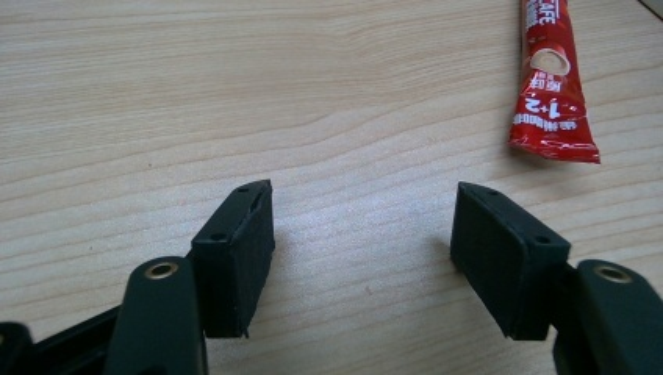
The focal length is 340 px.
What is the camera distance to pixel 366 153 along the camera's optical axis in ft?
0.418

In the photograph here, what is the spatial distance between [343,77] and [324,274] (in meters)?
0.087

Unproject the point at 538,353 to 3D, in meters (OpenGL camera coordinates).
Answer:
(0.057, -0.046, -0.093)

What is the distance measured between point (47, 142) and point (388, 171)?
0.130m

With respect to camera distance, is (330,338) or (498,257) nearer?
(498,257)

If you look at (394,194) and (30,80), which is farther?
(30,80)

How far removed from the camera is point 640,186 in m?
0.121

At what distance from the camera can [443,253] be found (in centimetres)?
10.8

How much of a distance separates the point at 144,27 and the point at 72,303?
0.131 metres

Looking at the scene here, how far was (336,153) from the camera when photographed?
0.417 feet

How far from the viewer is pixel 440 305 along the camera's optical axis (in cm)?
10.0

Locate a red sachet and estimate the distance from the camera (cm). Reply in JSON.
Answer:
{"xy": [549, 86], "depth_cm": 12.9}

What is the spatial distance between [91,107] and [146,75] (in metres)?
0.025

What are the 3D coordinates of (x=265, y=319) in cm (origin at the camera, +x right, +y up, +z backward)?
(-1.9, -3.8, -9.8)

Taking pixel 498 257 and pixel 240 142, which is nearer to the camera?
pixel 498 257

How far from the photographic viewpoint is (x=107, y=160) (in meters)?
0.125

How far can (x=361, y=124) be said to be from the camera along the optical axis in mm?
135

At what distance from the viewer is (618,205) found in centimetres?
11.7
